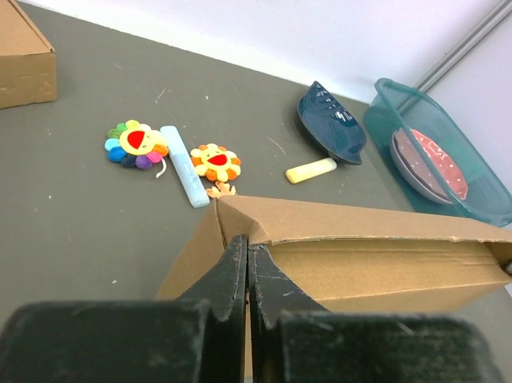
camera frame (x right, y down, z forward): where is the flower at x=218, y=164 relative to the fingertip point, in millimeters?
(-36, -69, 275)
